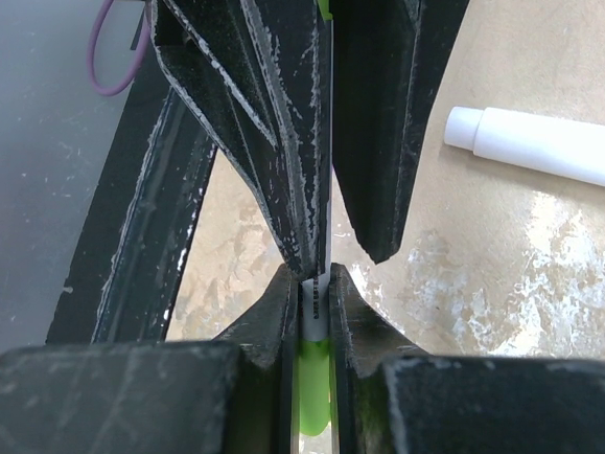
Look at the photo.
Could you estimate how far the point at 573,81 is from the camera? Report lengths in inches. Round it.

10 in

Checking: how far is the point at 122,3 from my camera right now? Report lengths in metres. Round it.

0.43 m

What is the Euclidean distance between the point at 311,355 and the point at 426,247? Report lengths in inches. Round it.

7 in

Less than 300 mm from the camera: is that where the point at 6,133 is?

no

